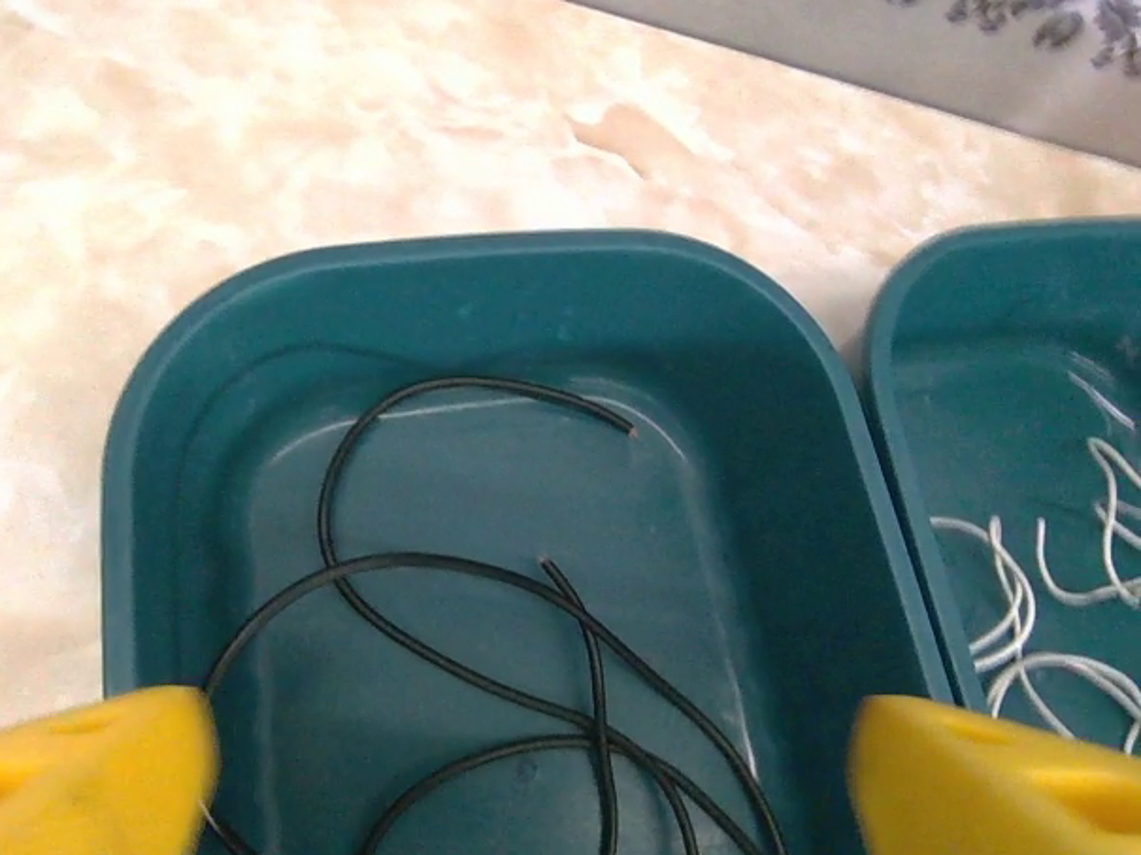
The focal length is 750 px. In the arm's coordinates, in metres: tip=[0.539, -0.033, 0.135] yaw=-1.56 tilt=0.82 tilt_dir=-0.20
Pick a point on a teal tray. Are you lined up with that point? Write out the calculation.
Teal tray: pixel (728, 536)
Where the gripper would land if lowered vertically: (439, 724)
Gap right in the picture ≈ 0.082 m
Gap up in the picture ≈ 0.053 m
Picture right, in the arm's axes = (cos(yaw), sin(yaw)) = (cos(-1.56), sin(-1.56)) = (0.011, -1.000)
Picture up, in the arm's axes = (-sin(yaw), cos(yaw)) = (1.000, 0.011)
Move = gap right · picture right + gap up · picture up = 0.082 · (0.011, -1.000) + 0.053 · (1.000, 0.011) = (0.054, -0.081) m
Target = tip + move = (0.539, -0.033) + (0.054, -0.081) = (0.593, -0.114) m
Length of the move = √(0.054² + (-0.081)²) = 0.097 m
Lined up (within 0.02 m)? 0.097 ≥ 0.02, so no
